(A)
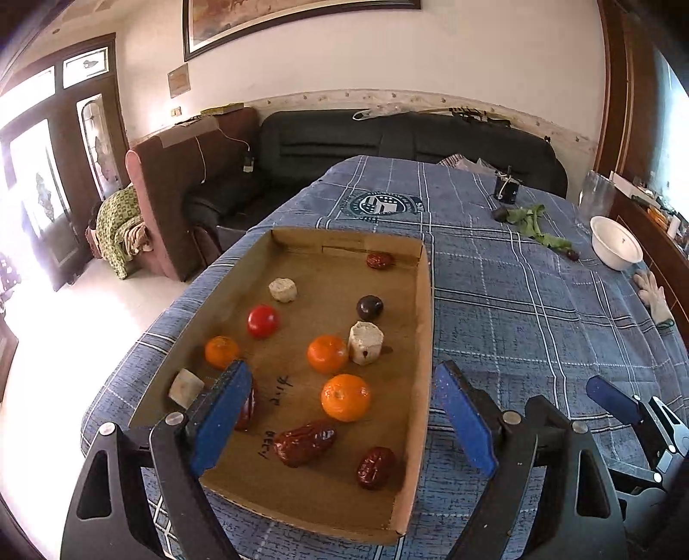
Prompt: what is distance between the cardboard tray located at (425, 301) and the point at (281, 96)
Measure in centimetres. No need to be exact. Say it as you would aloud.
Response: one hundred eighty-five centimetres

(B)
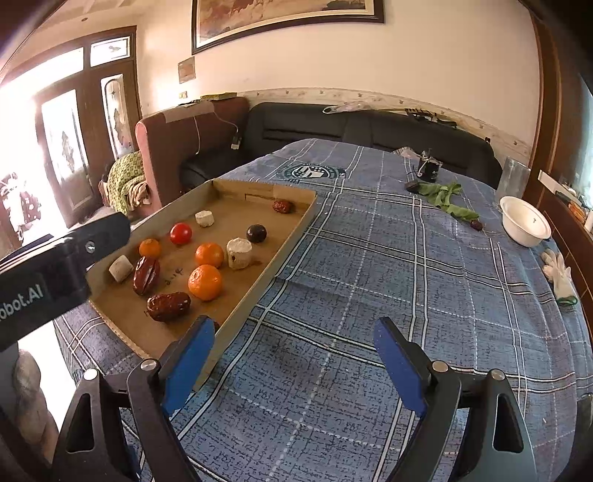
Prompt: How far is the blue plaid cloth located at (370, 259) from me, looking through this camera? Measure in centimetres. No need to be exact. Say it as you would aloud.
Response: twenty-seven centimetres

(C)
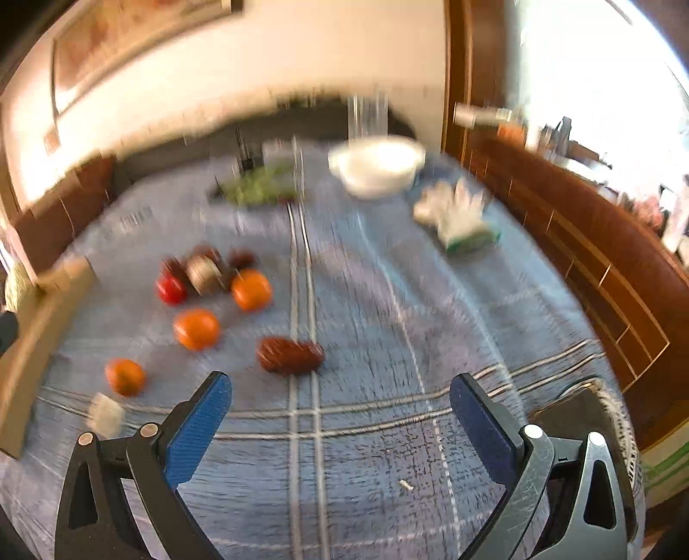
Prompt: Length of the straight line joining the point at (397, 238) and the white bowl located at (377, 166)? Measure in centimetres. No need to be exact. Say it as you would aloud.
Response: twenty centimetres

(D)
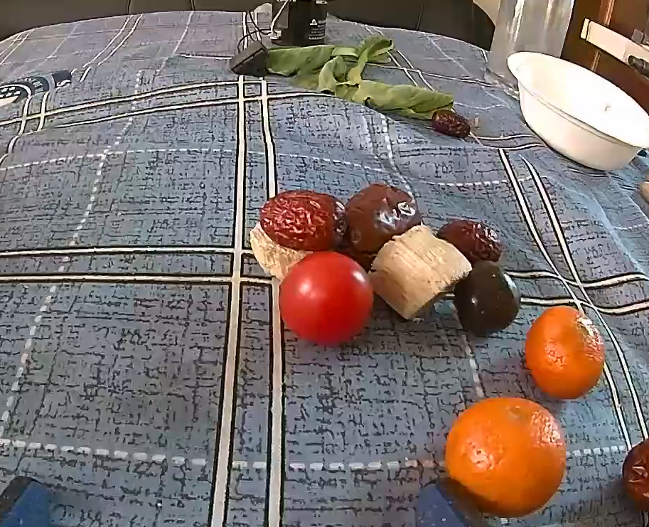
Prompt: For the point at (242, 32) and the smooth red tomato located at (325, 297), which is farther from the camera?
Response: the point at (242, 32)

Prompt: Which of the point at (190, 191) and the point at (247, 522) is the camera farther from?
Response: the point at (190, 191)

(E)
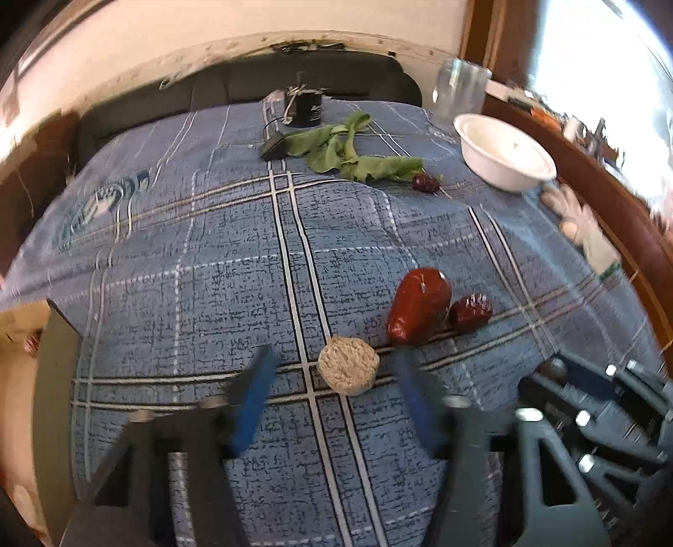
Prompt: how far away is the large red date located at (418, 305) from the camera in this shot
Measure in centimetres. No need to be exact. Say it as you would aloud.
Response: twelve centimetres

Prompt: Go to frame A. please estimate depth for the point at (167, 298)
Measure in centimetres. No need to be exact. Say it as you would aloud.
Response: one hundred thirty-eight centimetres

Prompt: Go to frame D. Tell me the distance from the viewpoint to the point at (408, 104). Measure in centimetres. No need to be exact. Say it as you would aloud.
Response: thirty centimetres

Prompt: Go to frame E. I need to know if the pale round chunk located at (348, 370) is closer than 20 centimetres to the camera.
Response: yep

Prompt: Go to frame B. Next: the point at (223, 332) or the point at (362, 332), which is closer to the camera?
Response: the point at (223, 332)

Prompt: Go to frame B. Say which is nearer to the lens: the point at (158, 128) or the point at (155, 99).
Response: the point at (158, 128)

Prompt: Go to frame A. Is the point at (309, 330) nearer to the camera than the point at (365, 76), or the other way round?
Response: the point at (309, 330)

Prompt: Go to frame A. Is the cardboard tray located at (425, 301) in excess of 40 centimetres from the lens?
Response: nope

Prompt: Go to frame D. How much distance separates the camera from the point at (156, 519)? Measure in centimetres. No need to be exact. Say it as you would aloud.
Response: nine centimetres

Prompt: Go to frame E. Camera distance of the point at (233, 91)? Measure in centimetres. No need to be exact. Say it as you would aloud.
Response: eighty-two centimetres

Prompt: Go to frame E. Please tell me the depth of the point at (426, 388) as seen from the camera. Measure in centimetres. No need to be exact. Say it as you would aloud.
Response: eight centimetres

